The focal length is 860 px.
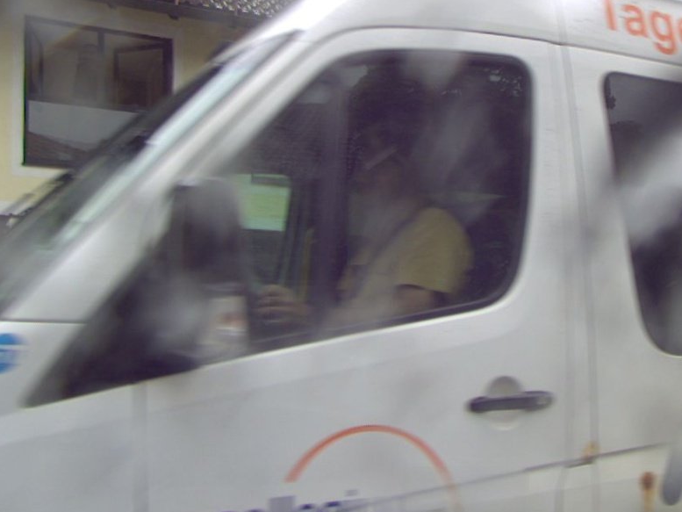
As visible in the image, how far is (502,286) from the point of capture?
201 centimetres

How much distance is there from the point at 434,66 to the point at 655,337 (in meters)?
1.22

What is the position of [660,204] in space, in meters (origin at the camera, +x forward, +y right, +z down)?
(2.47, 0.94, -0.15)

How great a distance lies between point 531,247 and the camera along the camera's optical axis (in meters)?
2.00

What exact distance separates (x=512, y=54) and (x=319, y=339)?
1067 millimetres

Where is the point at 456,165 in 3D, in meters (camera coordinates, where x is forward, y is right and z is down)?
(2.16, 0.29, -0.22)

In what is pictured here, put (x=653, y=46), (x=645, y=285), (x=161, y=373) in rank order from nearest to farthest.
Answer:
1. (x=161, y=373)
2. (x=645, y=285)
3. (x=653, y=46)

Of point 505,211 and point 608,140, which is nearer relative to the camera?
point 505,211

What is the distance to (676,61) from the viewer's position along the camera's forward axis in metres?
2.54

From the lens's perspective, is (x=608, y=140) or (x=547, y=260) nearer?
(x=547, y=260)

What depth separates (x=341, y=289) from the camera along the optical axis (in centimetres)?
201

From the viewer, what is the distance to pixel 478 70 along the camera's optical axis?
253cm

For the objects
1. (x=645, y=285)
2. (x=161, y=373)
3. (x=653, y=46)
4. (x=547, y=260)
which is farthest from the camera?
(x=653, y=46)

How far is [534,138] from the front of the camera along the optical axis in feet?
7.36

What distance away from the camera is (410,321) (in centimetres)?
203

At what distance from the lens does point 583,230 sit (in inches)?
92.2

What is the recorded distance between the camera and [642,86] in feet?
8.18

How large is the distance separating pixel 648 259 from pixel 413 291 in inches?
33.3

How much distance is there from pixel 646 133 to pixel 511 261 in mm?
761

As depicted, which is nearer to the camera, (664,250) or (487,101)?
(487,101)

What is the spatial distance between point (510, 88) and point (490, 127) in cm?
14

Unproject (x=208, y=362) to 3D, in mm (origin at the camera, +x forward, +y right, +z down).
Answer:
(1964, -293, 230)

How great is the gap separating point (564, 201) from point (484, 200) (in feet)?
0.78
